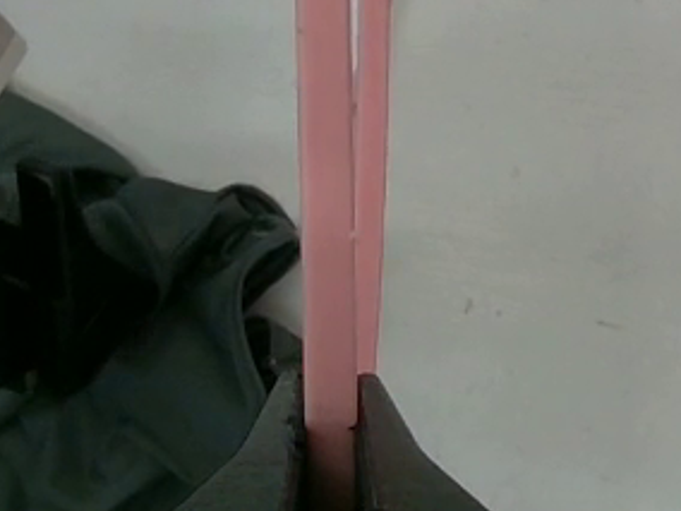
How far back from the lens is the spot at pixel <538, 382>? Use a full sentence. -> In this image, the depth of the spot at pixel <538, 382> is roughly 16.1 inches.
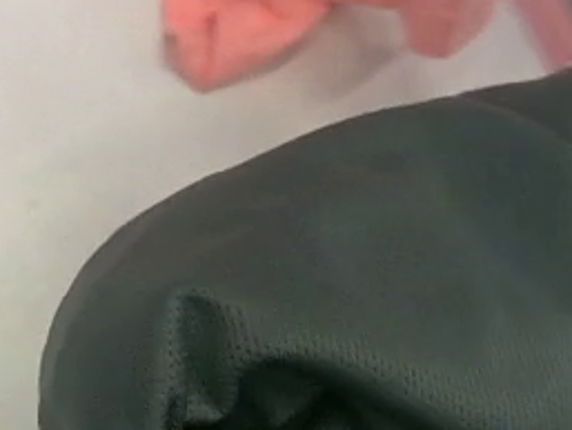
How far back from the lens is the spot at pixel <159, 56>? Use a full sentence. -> In this image, the depth of the spot at pixel <159, 56> is roughly 21.4 inches.
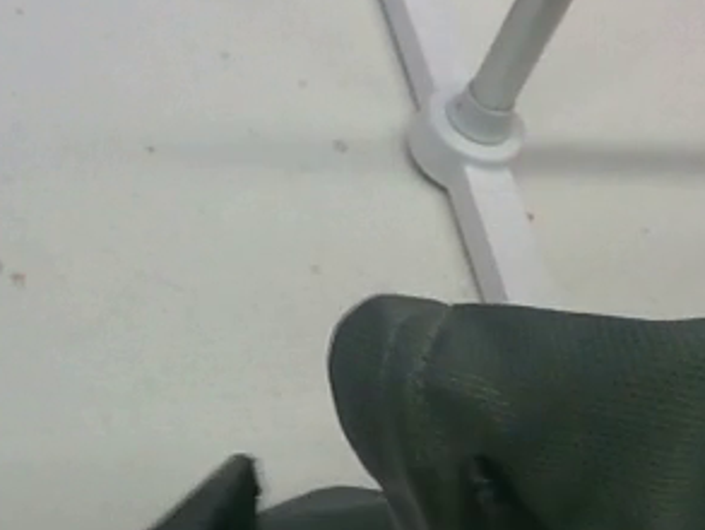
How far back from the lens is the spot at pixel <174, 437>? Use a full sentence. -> In this image, the depth of the spot at pixel <174, 437> is roughly 15.3 inches.
